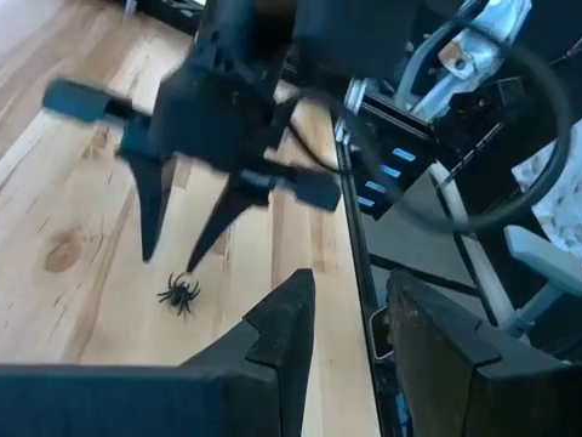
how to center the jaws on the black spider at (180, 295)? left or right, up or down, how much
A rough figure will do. Left: 5in and down: 4in.
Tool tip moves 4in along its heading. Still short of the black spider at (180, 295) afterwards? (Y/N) Y.
